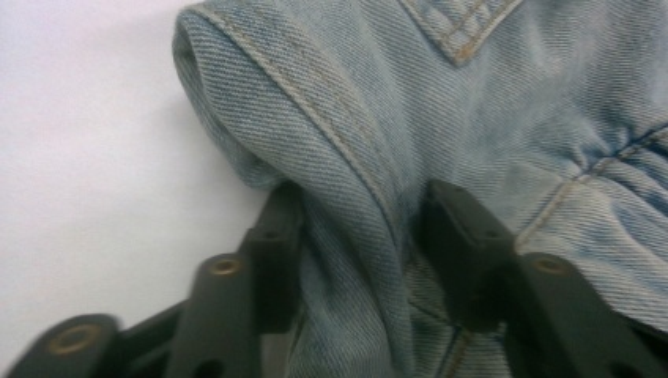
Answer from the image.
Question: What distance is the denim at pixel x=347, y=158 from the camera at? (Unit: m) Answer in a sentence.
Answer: From where the picture was taken, the denim at pixel x=347, y=158 is about 0.075 metres away.

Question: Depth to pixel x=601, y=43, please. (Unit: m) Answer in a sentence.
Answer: Pixel x=601, y=43 sits 0.139 metres from the camera.

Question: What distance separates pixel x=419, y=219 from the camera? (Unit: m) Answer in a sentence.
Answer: The distance between the lens and pixel x=419, y=219 is 0.098 metres.

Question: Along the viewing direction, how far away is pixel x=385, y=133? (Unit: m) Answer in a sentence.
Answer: The camera is separated from pixel x=385, y=133 by 0.086 metres.

